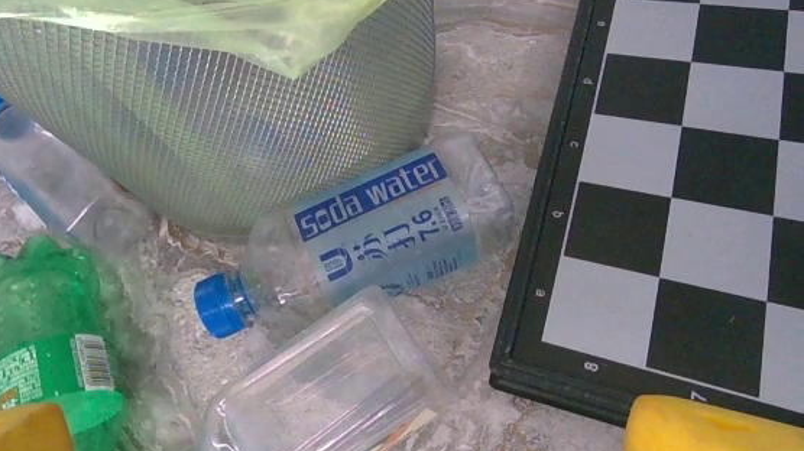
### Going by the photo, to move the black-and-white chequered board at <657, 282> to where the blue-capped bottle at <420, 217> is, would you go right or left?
left

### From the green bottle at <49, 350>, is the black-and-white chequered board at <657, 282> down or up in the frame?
up

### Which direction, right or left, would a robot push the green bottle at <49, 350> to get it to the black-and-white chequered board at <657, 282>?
right

